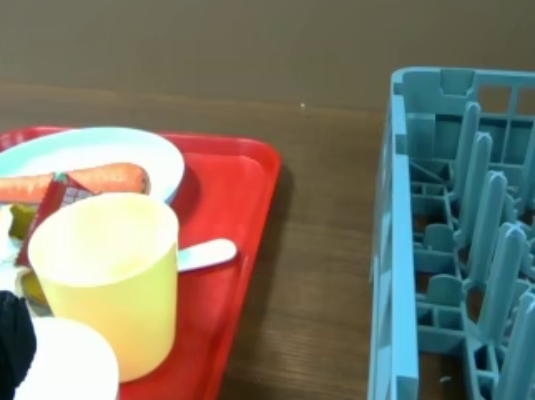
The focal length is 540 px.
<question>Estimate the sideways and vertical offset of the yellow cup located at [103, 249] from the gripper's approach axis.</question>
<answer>left by 104 millimetres, down by 127 millimetres</answer>
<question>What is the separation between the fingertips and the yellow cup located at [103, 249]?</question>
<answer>approx 246 millimetres</answer>
